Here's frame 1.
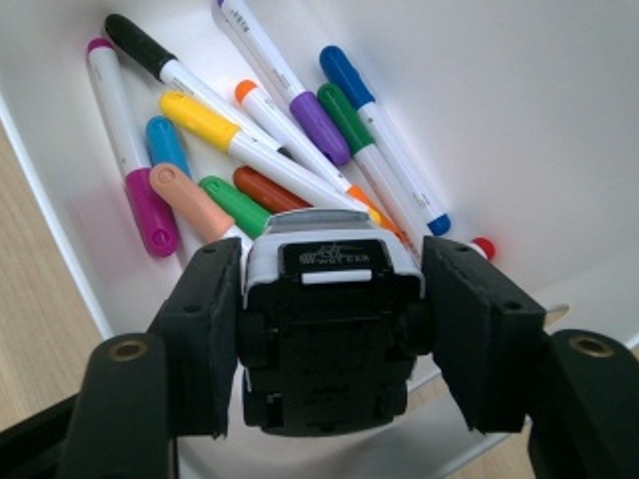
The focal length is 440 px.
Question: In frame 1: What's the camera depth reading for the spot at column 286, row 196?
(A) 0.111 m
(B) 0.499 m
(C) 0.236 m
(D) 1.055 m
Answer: C

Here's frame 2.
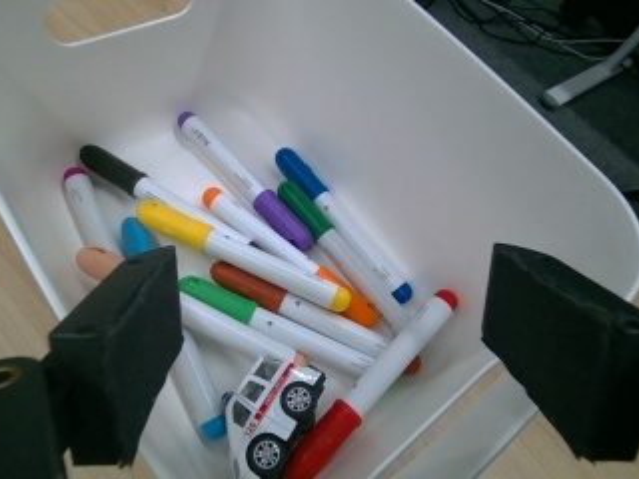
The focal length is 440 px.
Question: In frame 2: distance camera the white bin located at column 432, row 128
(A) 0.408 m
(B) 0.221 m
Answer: B

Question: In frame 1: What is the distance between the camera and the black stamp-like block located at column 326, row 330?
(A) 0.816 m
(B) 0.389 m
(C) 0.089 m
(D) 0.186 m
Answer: C

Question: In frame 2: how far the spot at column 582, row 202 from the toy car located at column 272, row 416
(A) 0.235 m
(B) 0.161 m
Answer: B

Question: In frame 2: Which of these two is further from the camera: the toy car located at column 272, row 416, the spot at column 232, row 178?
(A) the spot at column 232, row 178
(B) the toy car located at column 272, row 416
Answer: A

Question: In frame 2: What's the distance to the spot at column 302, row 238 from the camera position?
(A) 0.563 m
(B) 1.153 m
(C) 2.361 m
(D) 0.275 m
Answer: D

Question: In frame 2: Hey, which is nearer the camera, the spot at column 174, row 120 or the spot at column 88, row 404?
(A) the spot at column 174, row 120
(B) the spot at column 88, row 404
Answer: B

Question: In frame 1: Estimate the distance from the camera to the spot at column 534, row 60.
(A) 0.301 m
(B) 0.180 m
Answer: B

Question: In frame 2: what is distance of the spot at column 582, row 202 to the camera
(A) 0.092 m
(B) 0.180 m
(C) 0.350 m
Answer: B

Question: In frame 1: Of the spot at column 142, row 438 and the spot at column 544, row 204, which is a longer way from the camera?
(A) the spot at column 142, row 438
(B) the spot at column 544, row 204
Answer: B

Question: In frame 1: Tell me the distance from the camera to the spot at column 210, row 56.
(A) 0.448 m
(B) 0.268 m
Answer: B

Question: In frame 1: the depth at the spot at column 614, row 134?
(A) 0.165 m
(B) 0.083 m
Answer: A

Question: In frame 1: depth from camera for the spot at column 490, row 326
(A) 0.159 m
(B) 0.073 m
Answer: B

